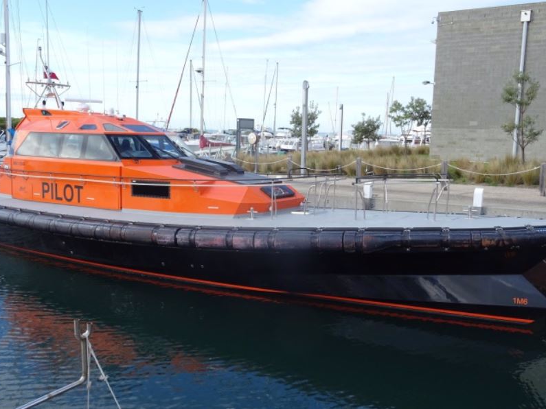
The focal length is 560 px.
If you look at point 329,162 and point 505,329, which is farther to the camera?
point 329,162

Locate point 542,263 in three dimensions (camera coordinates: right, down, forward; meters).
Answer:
(4.40, 0.97, 9.26)

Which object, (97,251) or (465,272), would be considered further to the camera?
(97,251)

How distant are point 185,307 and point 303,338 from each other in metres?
1.98

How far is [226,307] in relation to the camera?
830 centimetres

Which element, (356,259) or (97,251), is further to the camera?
(97,251)

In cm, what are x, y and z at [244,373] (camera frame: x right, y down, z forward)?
(-32, 194, 639)

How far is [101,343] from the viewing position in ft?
23.2

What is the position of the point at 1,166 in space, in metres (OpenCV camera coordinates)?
(-5.59, -0.78, 11.33)

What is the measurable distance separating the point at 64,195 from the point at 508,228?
7.38 metres

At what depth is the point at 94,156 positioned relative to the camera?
9.66 m

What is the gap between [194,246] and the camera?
813cm

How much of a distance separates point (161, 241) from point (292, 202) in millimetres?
2394

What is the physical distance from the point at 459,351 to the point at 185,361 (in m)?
3.45

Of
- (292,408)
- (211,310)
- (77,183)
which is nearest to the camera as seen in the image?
(292,408)

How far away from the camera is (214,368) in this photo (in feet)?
21.2

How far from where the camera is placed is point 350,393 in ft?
19.9

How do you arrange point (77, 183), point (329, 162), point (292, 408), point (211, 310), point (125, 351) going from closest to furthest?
point (292, 408) → point (125, 351) → point (211, 310) → point (77, 183) → point (329, 162)

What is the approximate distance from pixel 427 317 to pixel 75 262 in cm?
623

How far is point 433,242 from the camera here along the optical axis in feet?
23.6

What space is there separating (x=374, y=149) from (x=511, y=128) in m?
7.29

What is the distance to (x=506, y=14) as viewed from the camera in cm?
1955

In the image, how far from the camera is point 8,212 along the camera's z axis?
1013 centimetres
